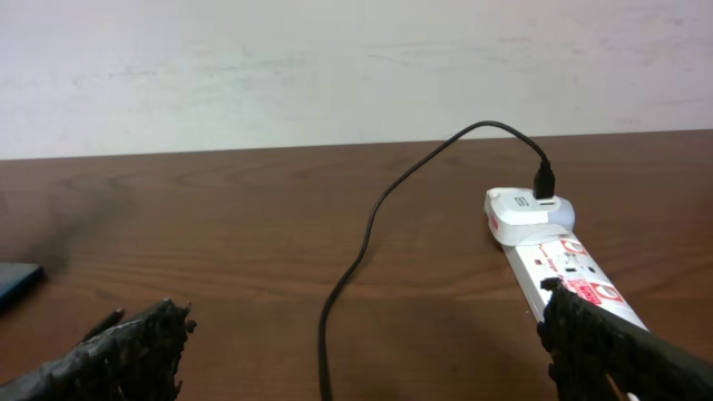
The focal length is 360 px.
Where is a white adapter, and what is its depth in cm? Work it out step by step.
Pixel: (530, 222)
Edges: (521, 287), (583, 249)
Span in the image = sqrt((583 - 521)^2 + (287 - 249)^2) = 73 px
Real span ≈ 6.4 cm
Distance from the camera = focal length * real span / span in the image = 360 * 6.4 / 73 = 31.6 cm
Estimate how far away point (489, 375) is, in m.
0.248
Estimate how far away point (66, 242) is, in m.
0.437
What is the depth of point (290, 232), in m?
0.418
